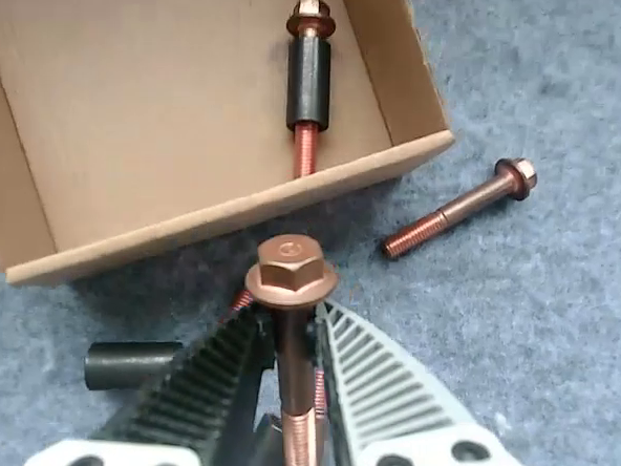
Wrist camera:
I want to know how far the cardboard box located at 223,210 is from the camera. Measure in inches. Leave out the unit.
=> 5.9
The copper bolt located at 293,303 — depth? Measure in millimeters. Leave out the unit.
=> 109
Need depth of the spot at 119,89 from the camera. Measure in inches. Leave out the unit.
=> 7.8
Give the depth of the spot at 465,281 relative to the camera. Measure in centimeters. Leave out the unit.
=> 21.5
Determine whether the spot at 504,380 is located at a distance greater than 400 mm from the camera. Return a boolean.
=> false
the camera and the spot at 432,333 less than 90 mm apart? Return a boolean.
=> false
